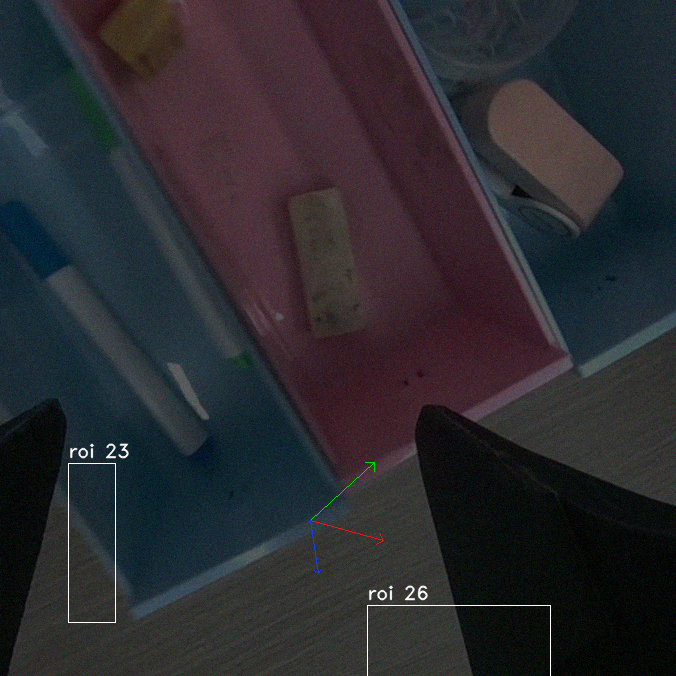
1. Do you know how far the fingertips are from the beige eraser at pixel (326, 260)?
87 millimetres
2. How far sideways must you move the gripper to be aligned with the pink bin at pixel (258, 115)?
Right 4 millimetres
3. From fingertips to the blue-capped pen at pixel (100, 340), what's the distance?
100 millimetres
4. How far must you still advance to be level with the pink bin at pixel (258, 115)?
122 millimetres
